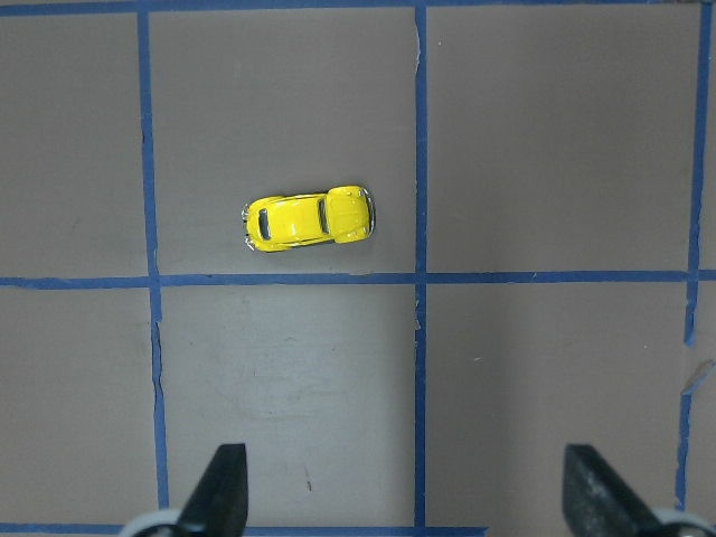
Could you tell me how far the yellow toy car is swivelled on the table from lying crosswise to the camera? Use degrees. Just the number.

8

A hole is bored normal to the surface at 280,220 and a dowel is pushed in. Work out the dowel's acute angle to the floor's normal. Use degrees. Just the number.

8

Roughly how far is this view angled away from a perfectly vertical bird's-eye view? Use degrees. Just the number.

6

